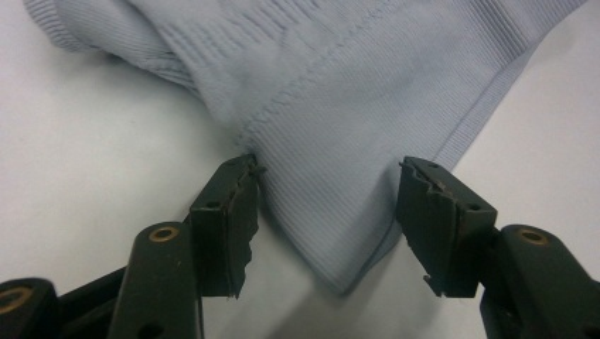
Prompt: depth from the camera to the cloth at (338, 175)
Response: 9.0 centimetres

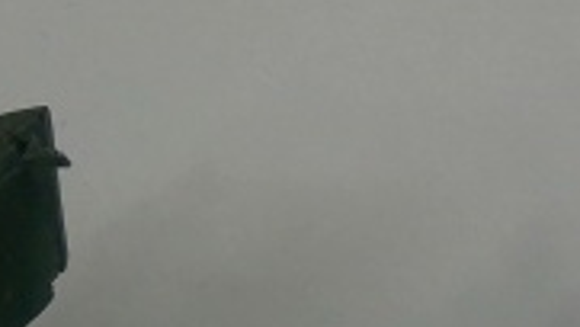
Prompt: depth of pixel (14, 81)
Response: 19.1 centimetres

